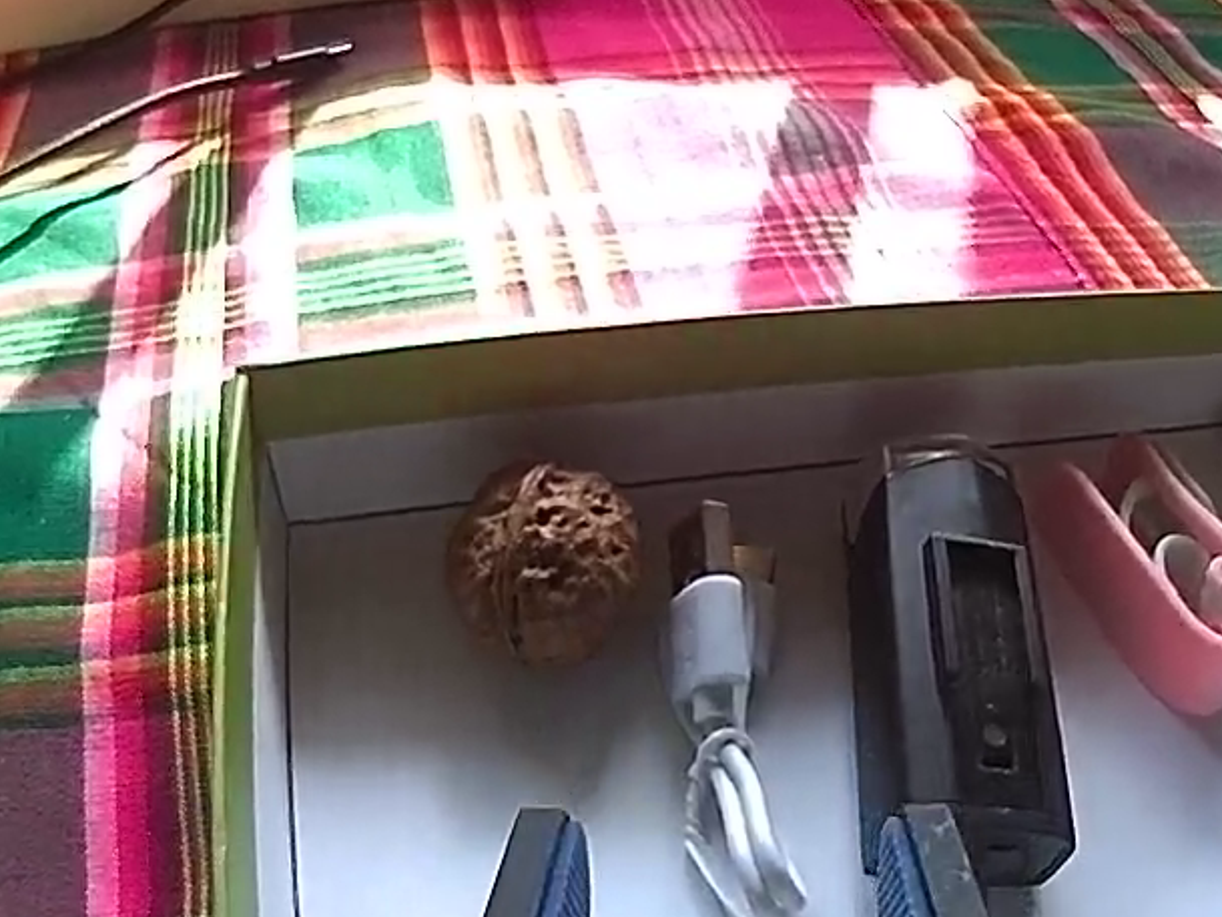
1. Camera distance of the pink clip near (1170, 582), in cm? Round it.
The pink clip near (1170, 582) sits about 19 cm away.
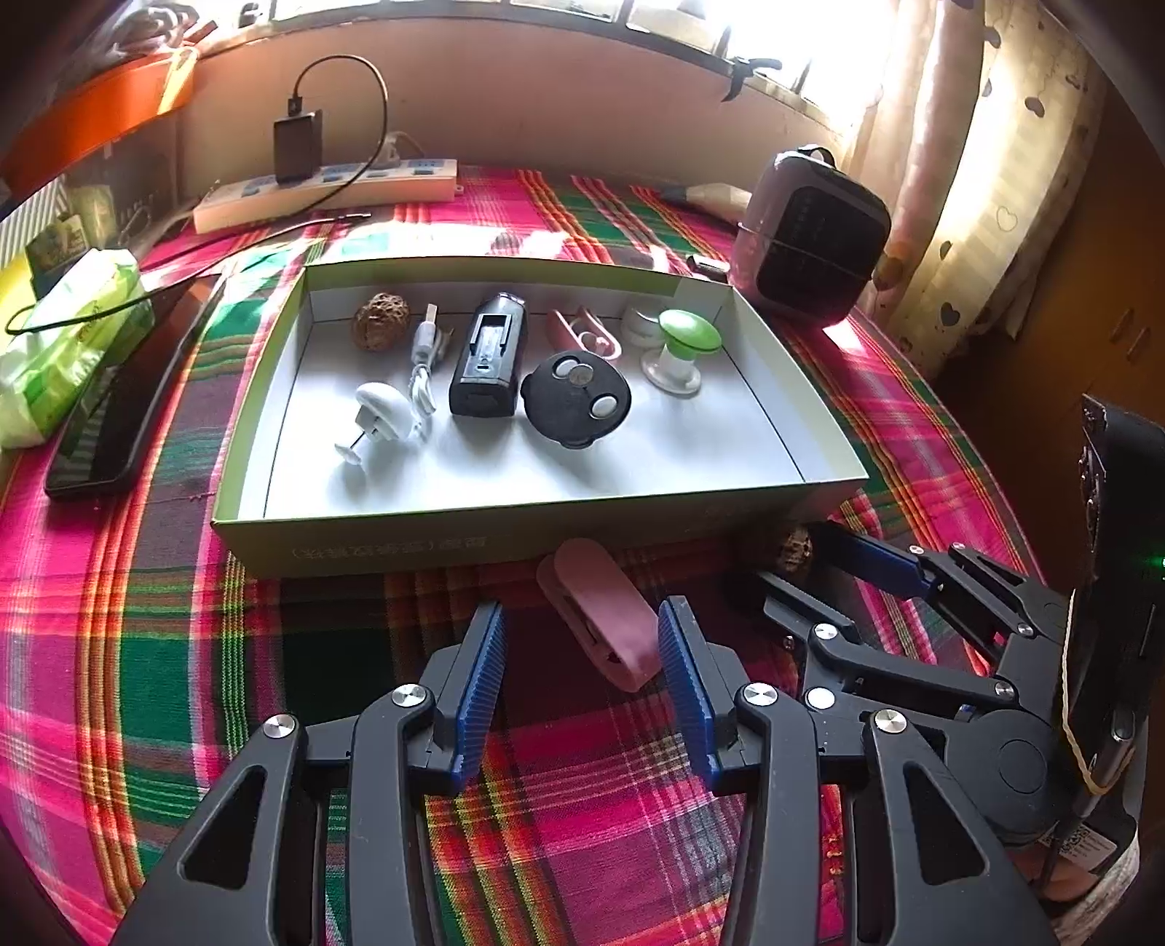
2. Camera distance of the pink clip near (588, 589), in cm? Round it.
The pink clip near (588, 589) sits about 13 cm away.
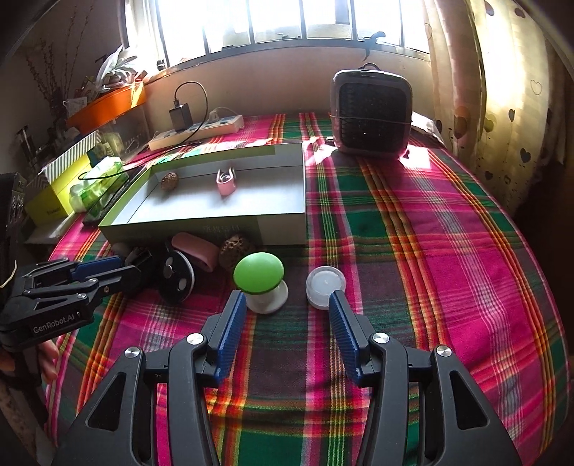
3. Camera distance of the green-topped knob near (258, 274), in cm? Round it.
The green-topped knob near (258, 274) sits about 14 cm away.
